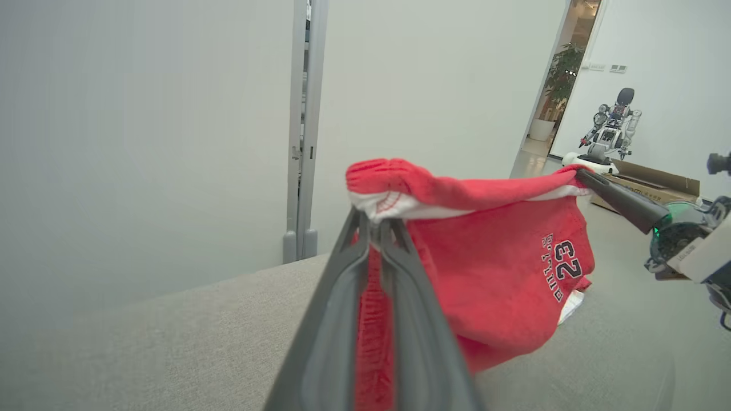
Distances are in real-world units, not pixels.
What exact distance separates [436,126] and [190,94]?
739 millimetres

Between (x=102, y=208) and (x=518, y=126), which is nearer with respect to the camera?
(x=102, y=208)

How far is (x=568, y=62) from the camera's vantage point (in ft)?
12.423

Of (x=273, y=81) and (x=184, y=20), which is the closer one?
(x=184, y=20)

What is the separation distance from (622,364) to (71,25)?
106.2 centimetres

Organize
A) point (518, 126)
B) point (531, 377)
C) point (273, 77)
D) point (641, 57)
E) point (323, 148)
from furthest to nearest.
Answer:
point (641, 57) → point (518, 126) → point (323, 148) → point (273, 77) → point (531, 377)

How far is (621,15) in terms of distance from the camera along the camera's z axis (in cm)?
314.2

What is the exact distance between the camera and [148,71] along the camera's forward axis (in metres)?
0.535

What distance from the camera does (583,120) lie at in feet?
11.871

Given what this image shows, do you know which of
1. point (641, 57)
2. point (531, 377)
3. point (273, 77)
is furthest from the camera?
point (641, 57)

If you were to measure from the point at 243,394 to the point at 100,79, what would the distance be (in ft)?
1.985

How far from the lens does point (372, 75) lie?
31.01 inches

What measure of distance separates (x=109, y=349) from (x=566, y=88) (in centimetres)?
506.7

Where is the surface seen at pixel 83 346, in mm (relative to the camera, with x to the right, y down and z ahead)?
(-333, 180, 308)

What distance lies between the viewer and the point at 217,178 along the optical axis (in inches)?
26.70

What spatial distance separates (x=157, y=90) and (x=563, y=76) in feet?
16.030

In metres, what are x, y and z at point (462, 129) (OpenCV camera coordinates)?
(0.366, -0.250, 1.044)

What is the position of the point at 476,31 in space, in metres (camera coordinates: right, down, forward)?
(0.370, -0.546, 0.913)

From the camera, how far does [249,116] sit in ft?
2.179

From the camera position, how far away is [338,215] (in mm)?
907

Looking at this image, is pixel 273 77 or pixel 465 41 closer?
pixel 273 77

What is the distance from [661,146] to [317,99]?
158.13 inches

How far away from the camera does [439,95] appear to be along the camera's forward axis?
0.935m
